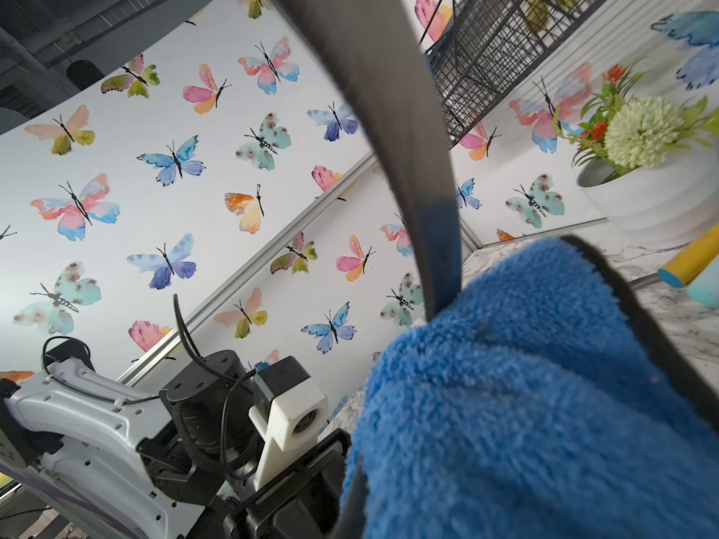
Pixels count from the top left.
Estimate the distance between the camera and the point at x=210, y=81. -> 79.7cm.
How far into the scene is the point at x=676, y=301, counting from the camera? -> 27.7cm.
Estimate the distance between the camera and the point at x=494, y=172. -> 64.4cm.
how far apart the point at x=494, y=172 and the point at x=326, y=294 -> 50.1cm.
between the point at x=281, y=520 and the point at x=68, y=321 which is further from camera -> The point at x=68, y=321.
